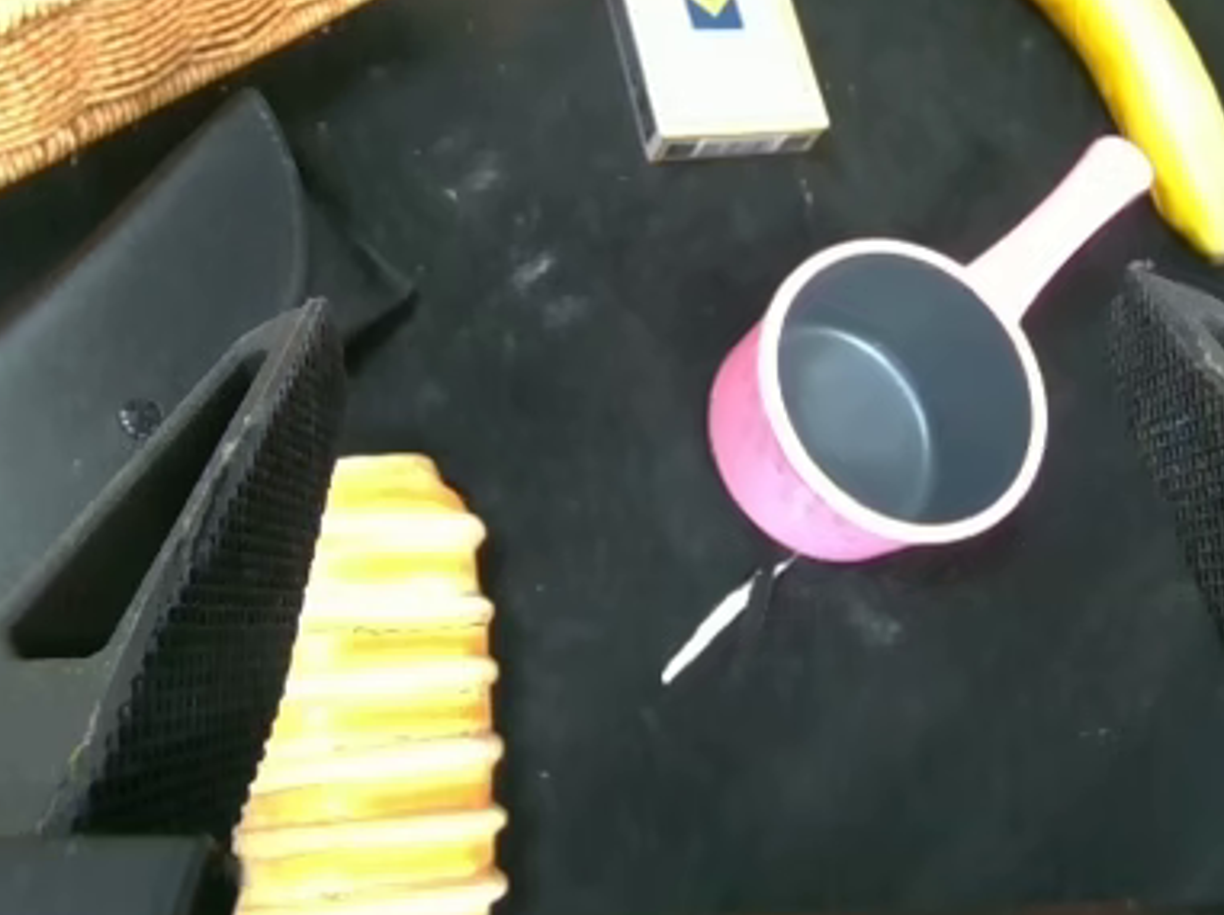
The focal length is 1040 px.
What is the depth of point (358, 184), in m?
0.316
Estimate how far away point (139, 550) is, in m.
0.088
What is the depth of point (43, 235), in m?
0.290
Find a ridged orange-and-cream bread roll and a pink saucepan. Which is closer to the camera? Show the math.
Ridged orange-and-cream bread roll: pixel (364, 839), depth ~ 22.2 cm
Pink saucepan: pixel (878, 396), depth ~ 33.9 cm
Compare the depths: 22.2 < 33.9
Closer to the camera: ridged orange-and-cream bread roll
